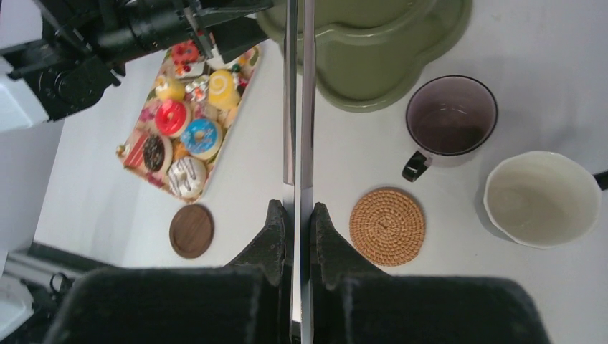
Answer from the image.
**If someone at the camera is told to take the leftmost of the two, which do they pick, the mauve mug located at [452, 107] or the red-iced donut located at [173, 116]?
a) the mauve mug
b) the red-iced donut**
b) the red-iced donut

**If the picture were rotated 90 degrees clockwise, would the mauve mug appear below or above the red-iced donut?
a) above
b) below**
b) below

